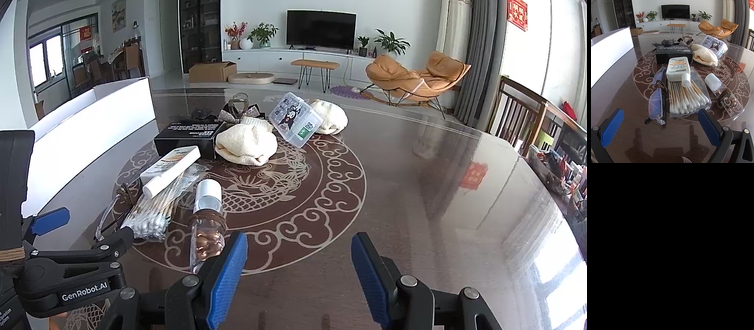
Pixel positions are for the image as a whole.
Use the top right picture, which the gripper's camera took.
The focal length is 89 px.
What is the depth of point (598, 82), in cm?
22.1
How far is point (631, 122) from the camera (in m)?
0.136
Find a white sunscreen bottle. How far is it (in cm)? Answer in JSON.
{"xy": [678, 70], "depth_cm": 17.7}
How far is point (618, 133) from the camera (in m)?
0.122
